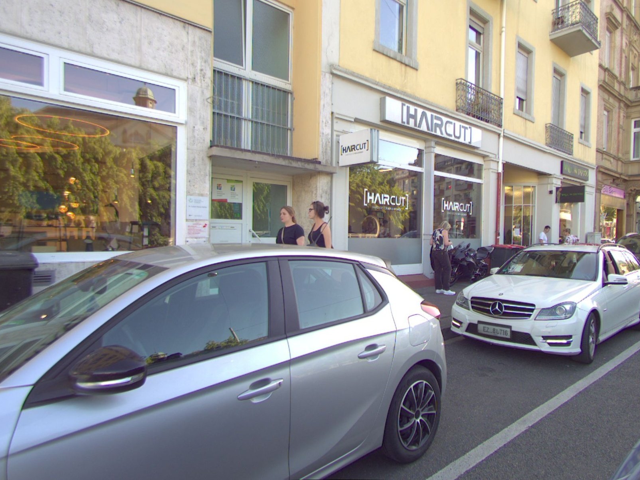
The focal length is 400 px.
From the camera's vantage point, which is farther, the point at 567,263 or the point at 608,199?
the point at 608,199

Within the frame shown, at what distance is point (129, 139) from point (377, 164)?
18.4 feet

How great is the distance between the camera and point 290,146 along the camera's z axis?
832 cm

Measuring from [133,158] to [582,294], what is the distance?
8665 millimetres

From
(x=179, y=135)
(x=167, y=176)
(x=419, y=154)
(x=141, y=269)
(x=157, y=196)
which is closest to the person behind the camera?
(x=141, y=269)

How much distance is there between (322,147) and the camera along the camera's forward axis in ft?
25.3

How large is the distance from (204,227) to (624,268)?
21.6 feet

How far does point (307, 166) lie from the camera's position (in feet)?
24.0

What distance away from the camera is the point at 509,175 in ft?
49.6

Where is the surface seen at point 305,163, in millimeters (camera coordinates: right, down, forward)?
(-262, -1342, 7245)

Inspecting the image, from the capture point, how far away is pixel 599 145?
57.4 ft

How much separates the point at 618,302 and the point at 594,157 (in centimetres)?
1502

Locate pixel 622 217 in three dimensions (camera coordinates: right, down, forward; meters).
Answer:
(16.21, -1.16, 20.52)

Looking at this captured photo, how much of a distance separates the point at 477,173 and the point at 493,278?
22.7 feet

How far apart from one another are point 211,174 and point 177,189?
4.10 ft

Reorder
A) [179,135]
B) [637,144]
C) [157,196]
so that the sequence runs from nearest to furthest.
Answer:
[179,135], [157,196], [637,144]

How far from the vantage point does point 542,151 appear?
13.9 m

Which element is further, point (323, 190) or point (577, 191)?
point (577, 191)

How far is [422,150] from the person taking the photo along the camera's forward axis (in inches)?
399

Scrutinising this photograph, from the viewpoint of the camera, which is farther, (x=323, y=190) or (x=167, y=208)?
(x=323, y=190)

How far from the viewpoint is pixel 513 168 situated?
15031 millimetres

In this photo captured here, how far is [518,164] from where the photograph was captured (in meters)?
15.0

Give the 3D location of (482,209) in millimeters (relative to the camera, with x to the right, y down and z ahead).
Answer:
(4997, -924, 12001)
